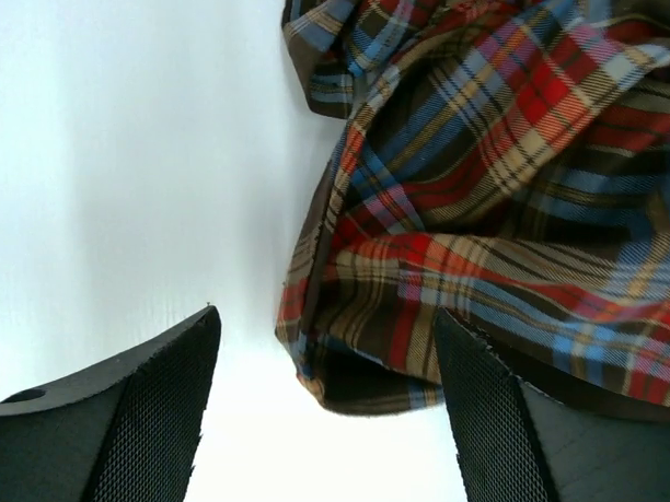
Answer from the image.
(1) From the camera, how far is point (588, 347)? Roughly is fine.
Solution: About 18 cm.
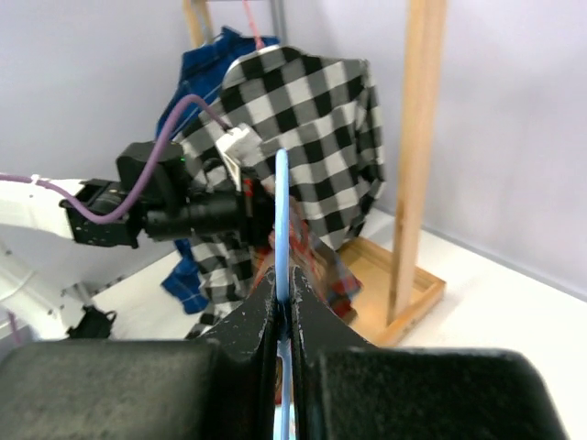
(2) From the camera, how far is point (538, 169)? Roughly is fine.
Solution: About 67 cm.
